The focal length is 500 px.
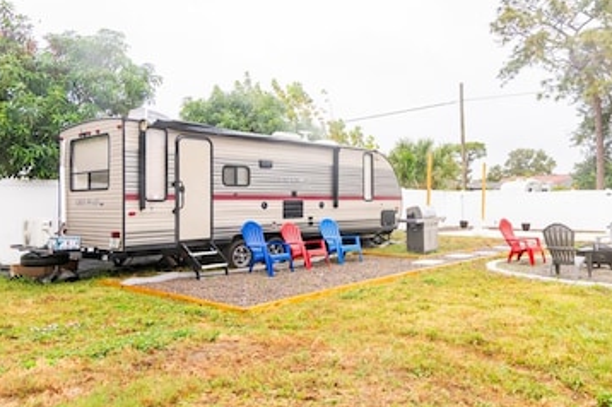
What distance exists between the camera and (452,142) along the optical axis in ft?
107

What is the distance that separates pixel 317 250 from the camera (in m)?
11.9

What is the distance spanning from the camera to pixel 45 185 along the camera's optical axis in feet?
41.0

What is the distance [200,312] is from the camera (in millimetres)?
7038

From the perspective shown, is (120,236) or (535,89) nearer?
(120,236)

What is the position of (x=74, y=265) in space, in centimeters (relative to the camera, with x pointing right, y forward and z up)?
(-423, 1017, -116)

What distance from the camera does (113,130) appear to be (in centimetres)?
927

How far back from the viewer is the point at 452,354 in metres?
4.68

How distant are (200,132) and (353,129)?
24.2 metres

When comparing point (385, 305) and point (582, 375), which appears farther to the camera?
point (385, 305)

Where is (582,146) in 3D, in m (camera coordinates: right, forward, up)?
(18.67, 31.75, 3.88)

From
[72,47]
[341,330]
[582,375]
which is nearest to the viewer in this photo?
[582,375]

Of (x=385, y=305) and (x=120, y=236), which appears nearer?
(x=385, y=305)

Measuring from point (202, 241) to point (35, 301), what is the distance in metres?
2.92

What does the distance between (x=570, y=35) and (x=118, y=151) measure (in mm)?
26066

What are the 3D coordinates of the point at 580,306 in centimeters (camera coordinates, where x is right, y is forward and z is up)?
(367, 630, -139)

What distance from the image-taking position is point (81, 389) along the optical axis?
440 cm

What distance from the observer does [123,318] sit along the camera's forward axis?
22.4 ft

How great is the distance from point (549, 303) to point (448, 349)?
258 cm

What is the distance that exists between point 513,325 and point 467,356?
4.20 ft

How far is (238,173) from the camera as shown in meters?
10.7

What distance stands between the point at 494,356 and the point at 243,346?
2522mm

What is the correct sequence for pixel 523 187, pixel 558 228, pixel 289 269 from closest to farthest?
pixel 558 228, pixel 289 269, pixel 523 187
